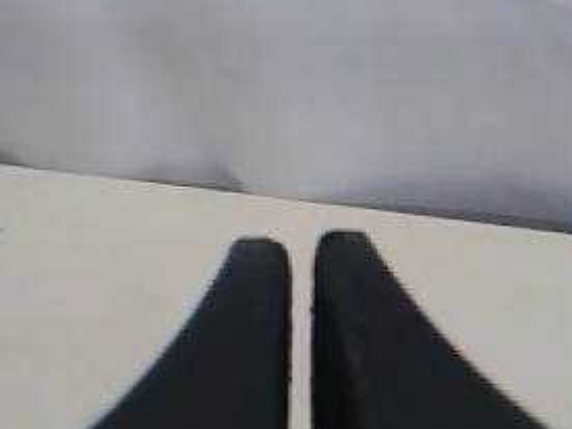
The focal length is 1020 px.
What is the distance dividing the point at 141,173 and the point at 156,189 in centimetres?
2.1

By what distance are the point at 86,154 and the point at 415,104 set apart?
242mm

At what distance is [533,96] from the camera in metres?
0.608

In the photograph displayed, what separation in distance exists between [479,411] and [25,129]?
2.209ft

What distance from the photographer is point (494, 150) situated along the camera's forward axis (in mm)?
645

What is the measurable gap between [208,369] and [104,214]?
624 millimetres

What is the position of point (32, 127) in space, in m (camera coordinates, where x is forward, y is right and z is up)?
(0.716, -0.179, 0.061)

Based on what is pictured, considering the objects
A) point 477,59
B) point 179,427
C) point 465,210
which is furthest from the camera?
point 465,210

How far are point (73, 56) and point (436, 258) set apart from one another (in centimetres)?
26.6

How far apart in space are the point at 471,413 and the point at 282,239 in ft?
1.932

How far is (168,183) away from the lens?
28.51 inches

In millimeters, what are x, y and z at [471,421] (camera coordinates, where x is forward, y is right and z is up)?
(79, 14, -15)

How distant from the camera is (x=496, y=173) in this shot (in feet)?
2.158

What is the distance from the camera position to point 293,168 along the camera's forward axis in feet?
2.267

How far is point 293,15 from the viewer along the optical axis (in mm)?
600

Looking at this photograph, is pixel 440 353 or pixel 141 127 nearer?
pixel 440 353

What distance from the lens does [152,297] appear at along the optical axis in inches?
25.38

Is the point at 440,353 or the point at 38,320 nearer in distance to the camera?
the point at 440,353

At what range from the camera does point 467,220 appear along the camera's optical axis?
2.264ft

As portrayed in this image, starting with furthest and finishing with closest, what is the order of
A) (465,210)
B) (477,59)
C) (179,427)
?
(465,210), (477,59), (179,427)

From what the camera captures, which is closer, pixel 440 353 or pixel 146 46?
pixel 440 353

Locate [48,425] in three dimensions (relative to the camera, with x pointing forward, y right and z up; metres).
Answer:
(0.586, -0.131, -0.115)

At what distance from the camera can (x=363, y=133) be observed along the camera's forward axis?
656mm
